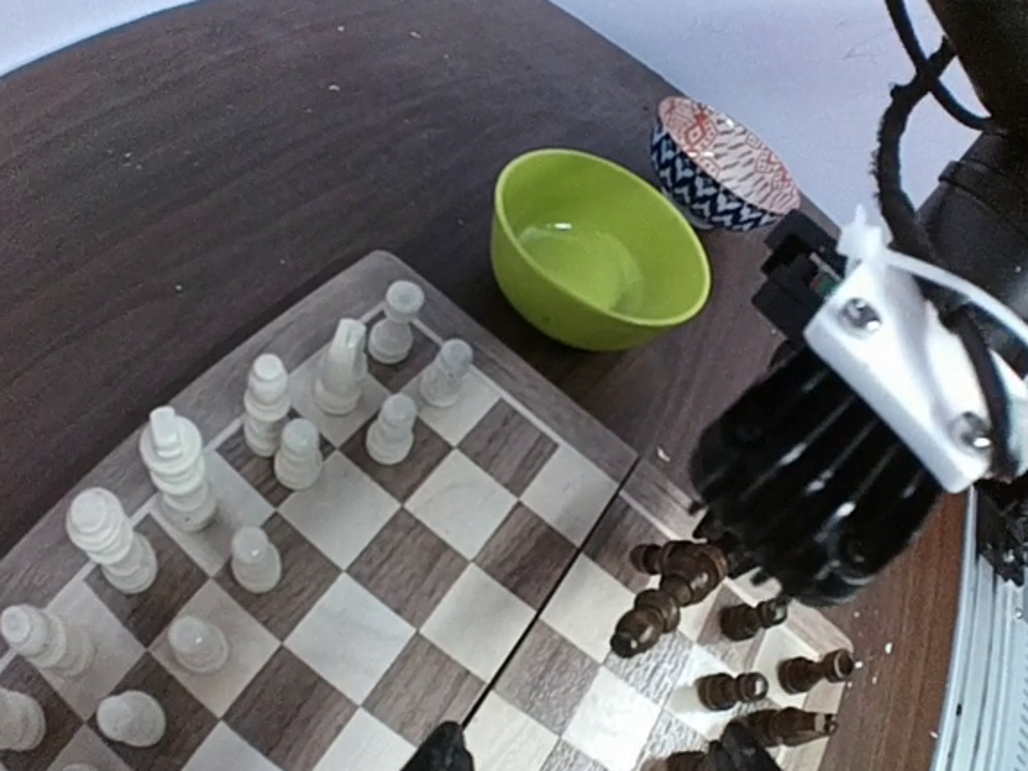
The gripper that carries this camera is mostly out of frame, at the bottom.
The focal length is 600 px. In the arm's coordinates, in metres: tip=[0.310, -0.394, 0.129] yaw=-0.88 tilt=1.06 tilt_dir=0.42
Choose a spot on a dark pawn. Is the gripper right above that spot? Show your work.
Dark pawn: at (723, 691)
Where the gripper would land: (442, 759)
Gap right in the image ≈ 0.094 m
Gap up in the image ≈ 0.027 m
Image right, in the arm's axes = (cos(yaw), sin(yaw)) = (cos(-0.88), sin(-0.88)) = (0.637, -0.771)
Image up, in the arm's axes = (-sin(yaw), cos(yaw)) = (0.771, 0.637)
Move = gap right * image right + gap up * image up = 0.094 * (0.637, -0.771) + 0.027 * (0.771, 0.637) = (0.081, -0.055) m
New position = tip + move = (0.310, -0.394) + (0.081, -0.055) = (0.391, -0.449) m
Distance to move = sqrt(0.081^2 + (-0.055)^2) = 0.098 m
Lined up (within 0.02 m)? 0.098 >= 0.02, so no
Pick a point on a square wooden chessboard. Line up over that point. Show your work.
Square wooden chessboard: at (460, 582)
Where the gripper would land: (442, 759)
Gap right in the image ≈ -0.005 m, after correcting for the viewing angle (in raw pixels, the point is right of the landing spot)
Gap up in the image ≈ 0.057 m
Image right, in the arm's axes = (cos(yaw), sin(yaw)) = (cos(-0.88), sin(-0.88)) = (0.637, -0.771)
Image up, in the arm's axes = (-sin(yaw), cos(yaw)) = (0.771, 0.637)
Move = gap right * image right + gap up * image up = -0.005 * (0.637, -0.771) + 0.057 * (0.771, 0.637) = (0.041, 0.040) m
New position = tip + move = (0.310, -0.394) + (0.041, 0.040) = (0.351, -0.354) m
Distance to move = sqrt(0.041^2 + 0.040^2) = 0.057 m
Already lined up (within 0.02 m)? 0.057 >= 0.02, so no
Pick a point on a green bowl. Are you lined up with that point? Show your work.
Green bowl: at (599, 262)
Where the gripper would land: (442, 759)
Gap right in the image ≈ 0.048 m
Gap up in the image ≈ 0.245 m
Image right, in the arm's axes = (cos(yaw), sin(yaw)) = (cos(-0.88), sin(-0.88)) = (0.637, -0.771)
Image up, in the arm's axes = (-sin(yaw), cos(yaw)) = (0.771, 0.637)
Move = gap right * image right + gap up * image up = 0.048 * (0.637, -0.771) + 0.245 * (0.771, 0.637) = (0.219, 0.119) m
New position = tip + move = (0.310, -0.394) + (0.219, 0.119) = (0.529, -0.275) m
Distance to move = sqrt(0.219^2 + 0.119^2) = 0.249 m
Lined up (within 0.02 m)? 0.249 >= 0.02, so no
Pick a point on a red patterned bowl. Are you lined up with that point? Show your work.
Red patterned bowl: at (723, 154)
Where the gripper would land: (442, 759)
Gap right in the image ≈ 0.143 m
Gap up in the image ≈ 0.404 m
Image right, in the arm's axes = (cos(yaw), sin(yaw)) = (cos(-0.88), sin(-0.88)) = (0.637, -0.771)
Image up, in the arm's axes = (-sin(yaw), cos(yaw)) = (0.771, 0.637)
Move = gap right * image right + gap up * image up = 0.143 * (0.637, -0.771) + 0.404 * (0.771, 0.637) = (0.403, 0.147) m
New position = tip + move = (0.310, -0.394) + (0.403, 0.147) = (0.713, -0.247) m
Distance to move = sqrt(0.403^2 + 0.147^2) = 0.429 m
Lined up (within 0.02 m)? 0.429 >= 0.02, so no
